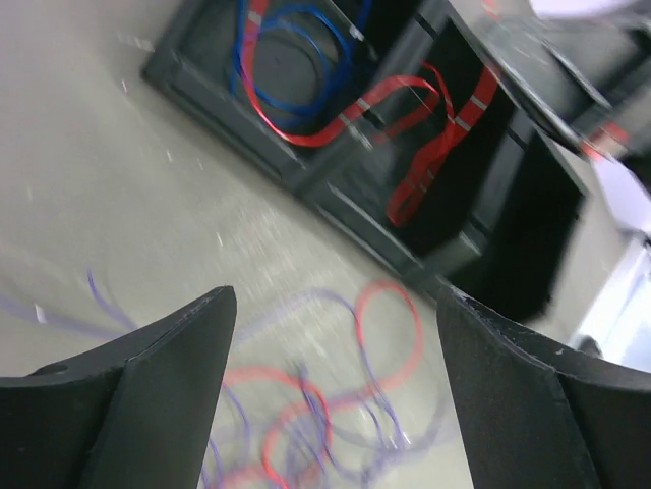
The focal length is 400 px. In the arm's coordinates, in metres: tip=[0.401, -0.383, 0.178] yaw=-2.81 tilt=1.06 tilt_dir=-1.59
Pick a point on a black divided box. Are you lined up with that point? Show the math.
Black divided box: pixel (491, 224)
Going straight down, the gripper lands at: (224, 289)
Gap right in the image ≈ 0.186 m
Gap up in the image ≈ 0.049 m
Image right, in the arm's axes = (cos(yaw), sin(yaw)) = (cos(-2.81), sin(-2.81)) = (-0.946, -0.326)
Image up, in the arm's axes = (-sin(yaw), cos(yaw)) = (0.326, -0.946)
Move = gap right × image right + gap up × image up = 0.186 × (-0.946, -0.326) + 0.049 × (0.326, -0.946) = (-0.160, -0.107) m
Goal = tip + move = (0.401, -0.383) + (-0.160, -0.107) = (0.241, -0.490) m
Distance to move = √((-0.160)² + (-0.107)²) = 0.192 m
Lined up (within 0.02 m)? 0.192 ≥ 0.02, so no
